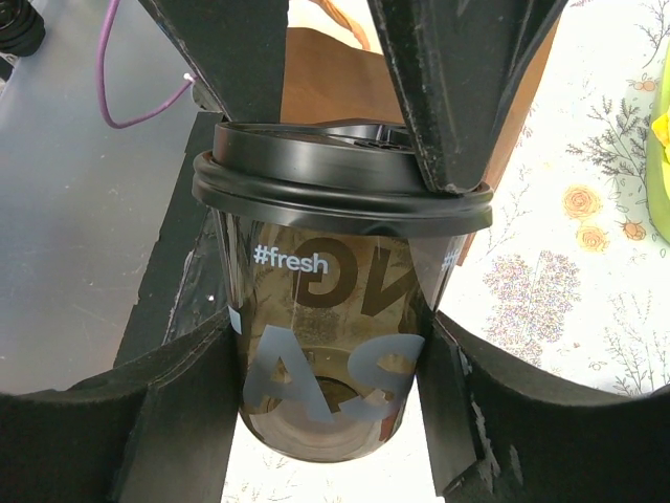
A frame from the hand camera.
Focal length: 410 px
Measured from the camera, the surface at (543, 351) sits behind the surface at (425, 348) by 259 mm.
